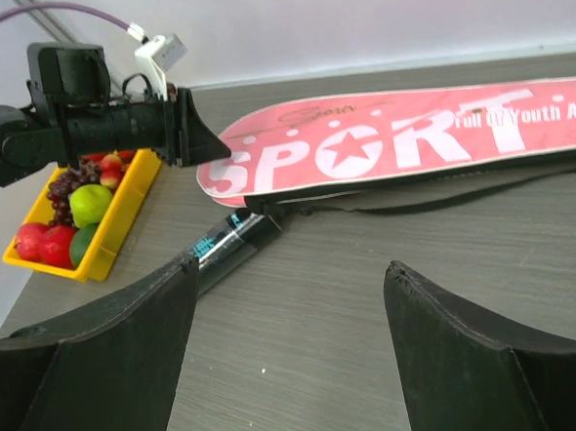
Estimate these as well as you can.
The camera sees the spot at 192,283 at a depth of 144 mm.
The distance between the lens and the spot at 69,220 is 740 mm.
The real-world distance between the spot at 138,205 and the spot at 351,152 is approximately 434 mm.
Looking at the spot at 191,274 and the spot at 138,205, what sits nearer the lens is the spot at 191,274.
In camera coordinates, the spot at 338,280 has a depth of 497 mm.
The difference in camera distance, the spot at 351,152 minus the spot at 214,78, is -336 mm.
